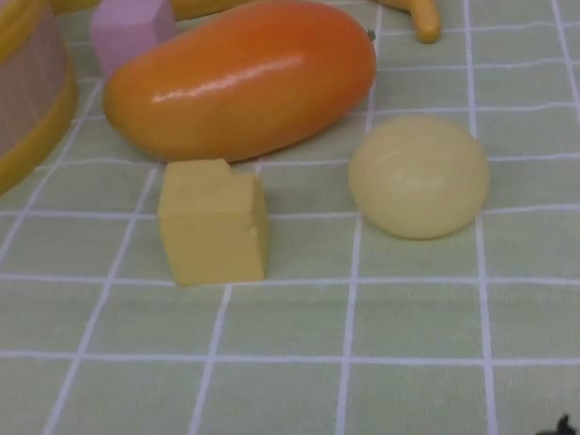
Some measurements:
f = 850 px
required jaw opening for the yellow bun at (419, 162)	5.4 centimetres
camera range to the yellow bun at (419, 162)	32.2 centimetres
